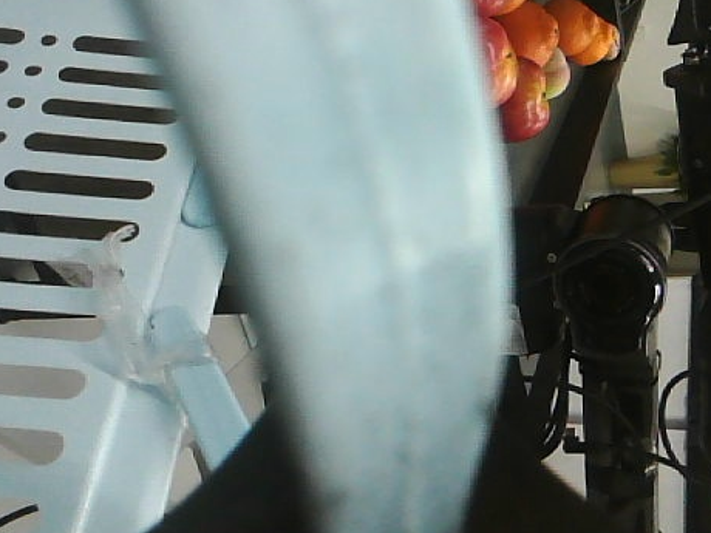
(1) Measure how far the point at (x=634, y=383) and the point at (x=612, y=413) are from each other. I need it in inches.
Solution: ~1.1 in
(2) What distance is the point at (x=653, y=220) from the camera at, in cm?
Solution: Roughly 40.1 cm from the viewpoint.
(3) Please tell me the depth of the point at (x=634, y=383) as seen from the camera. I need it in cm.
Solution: Somewhere near 45.1 cm.
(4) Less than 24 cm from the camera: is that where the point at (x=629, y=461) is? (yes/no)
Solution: no
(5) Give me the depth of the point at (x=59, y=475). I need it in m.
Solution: The point at (x=59, y=475) sits about 0.211 m away.
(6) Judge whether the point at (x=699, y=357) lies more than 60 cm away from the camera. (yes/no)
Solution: no
